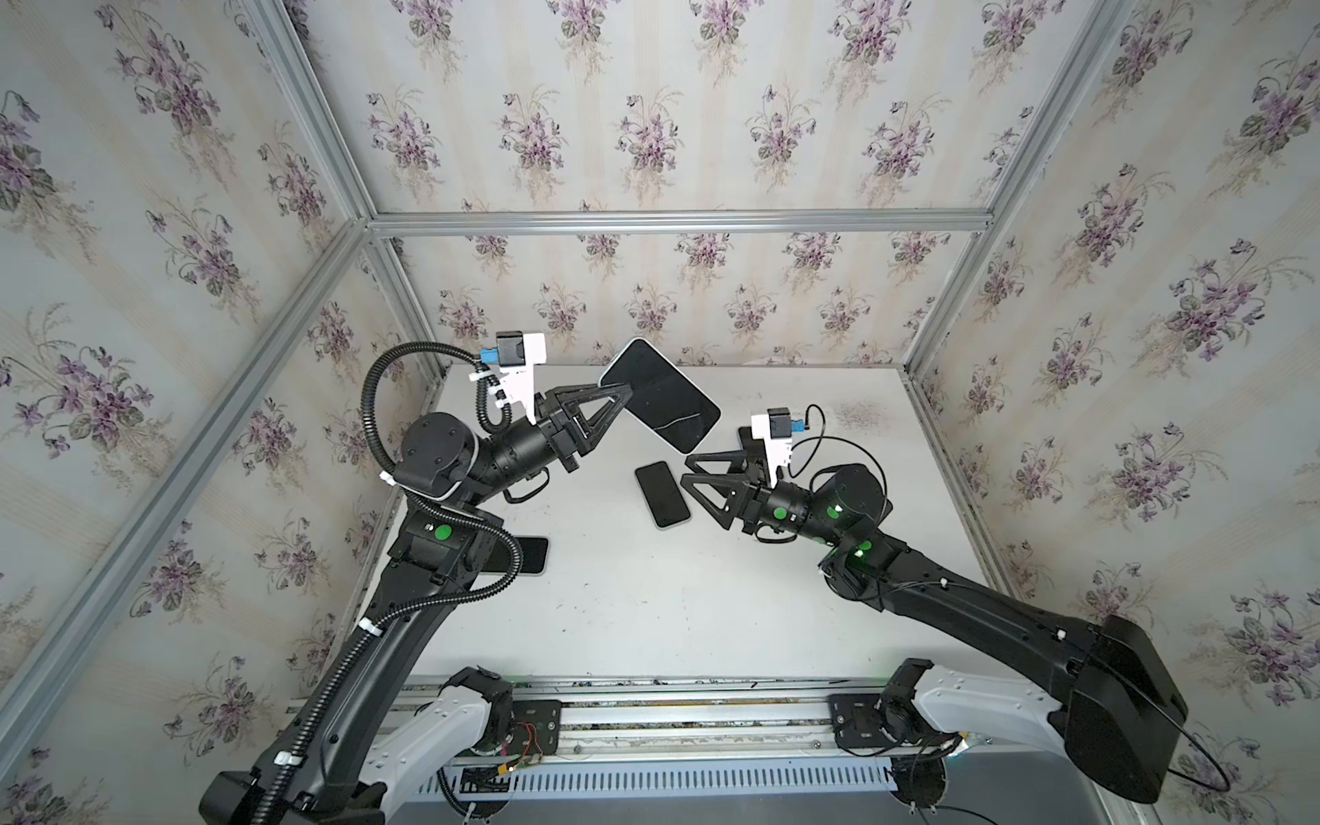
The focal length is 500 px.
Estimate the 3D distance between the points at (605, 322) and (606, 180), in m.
0.326
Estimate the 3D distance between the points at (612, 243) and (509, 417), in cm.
67.3
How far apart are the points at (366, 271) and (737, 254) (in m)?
0.757
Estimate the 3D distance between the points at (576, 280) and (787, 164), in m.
0.497
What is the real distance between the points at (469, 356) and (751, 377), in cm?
87.3
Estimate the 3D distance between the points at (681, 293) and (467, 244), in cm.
47.5
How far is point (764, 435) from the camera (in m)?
0.593
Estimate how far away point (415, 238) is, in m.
1.063
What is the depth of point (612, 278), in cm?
112.8
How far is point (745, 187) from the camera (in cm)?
98.7
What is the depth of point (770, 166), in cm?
95.3
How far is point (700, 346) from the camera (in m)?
1.254
